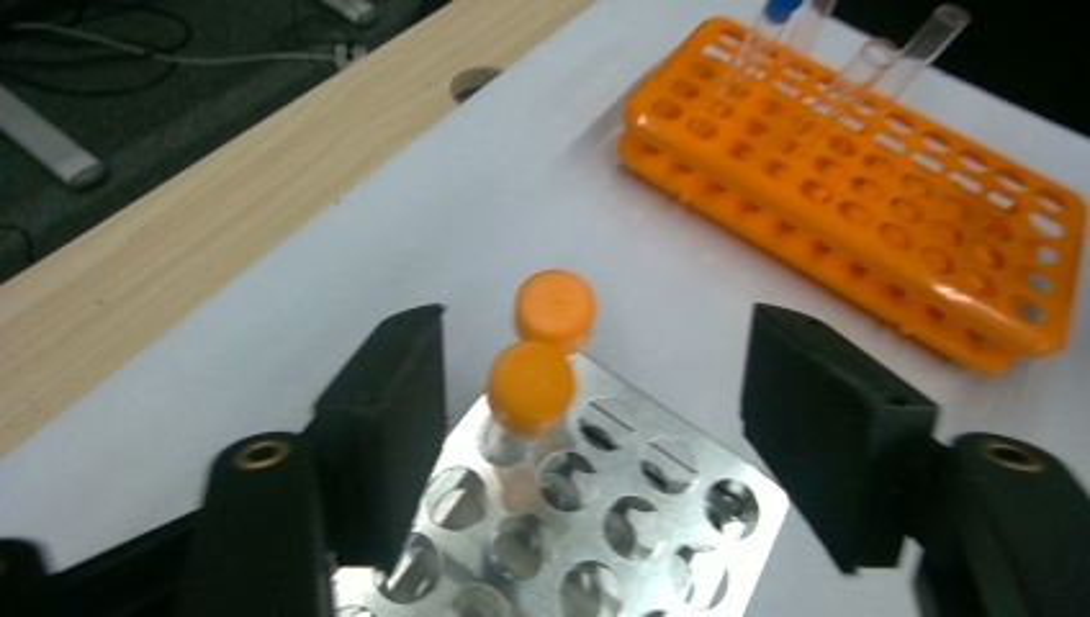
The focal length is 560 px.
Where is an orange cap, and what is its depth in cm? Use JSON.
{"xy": [530, 379], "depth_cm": 13.0}
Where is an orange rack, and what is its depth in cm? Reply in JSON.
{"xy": [937, 232], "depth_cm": 29.1}
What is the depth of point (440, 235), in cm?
30.2
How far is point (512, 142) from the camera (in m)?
0.344
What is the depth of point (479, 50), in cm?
41.5
